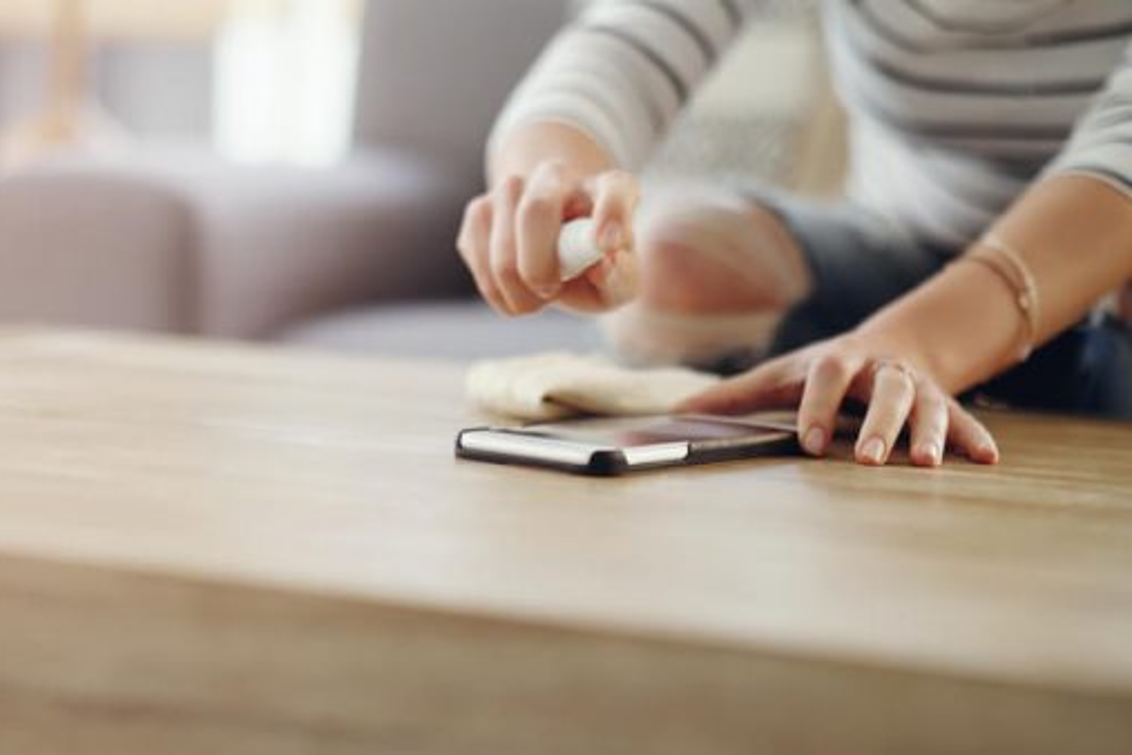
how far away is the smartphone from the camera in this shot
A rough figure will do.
It's roughly 111 centimetres from the lens.
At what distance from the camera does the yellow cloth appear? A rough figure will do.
Its depth is about 124 centimetres.
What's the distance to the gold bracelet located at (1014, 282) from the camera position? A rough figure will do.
I'd say 129 centimetres.
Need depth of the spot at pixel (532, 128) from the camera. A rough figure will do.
About 144 centimetres from the camera.
